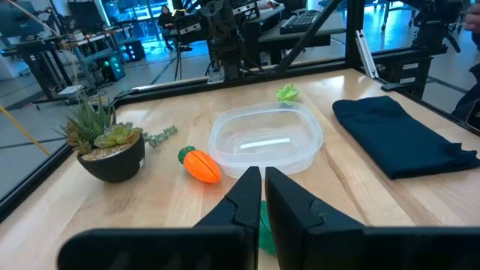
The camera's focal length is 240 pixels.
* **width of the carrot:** 38 millimeters
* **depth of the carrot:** 354 millimeters
